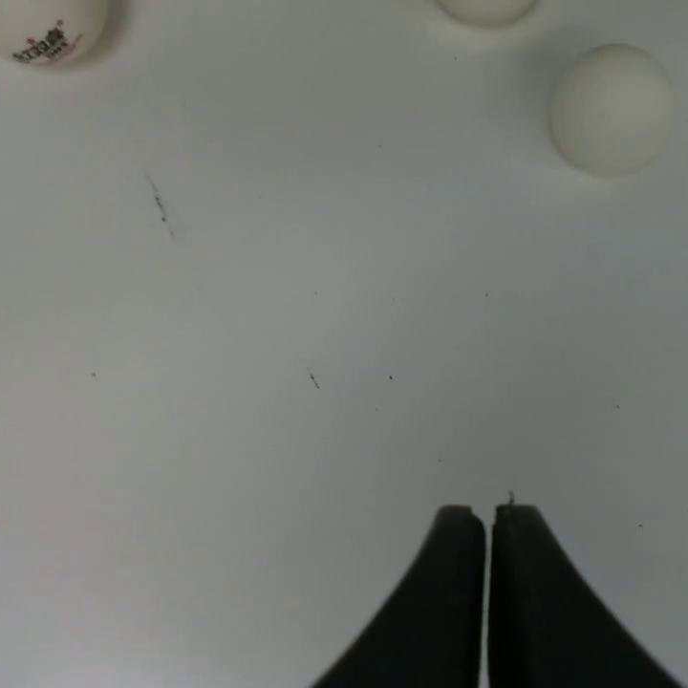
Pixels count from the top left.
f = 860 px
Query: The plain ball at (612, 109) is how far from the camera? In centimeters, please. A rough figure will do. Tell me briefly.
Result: From the viewpoint of this photo, the plain ball at (612, 109) is 27 cm away.
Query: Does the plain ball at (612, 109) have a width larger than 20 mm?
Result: Yes
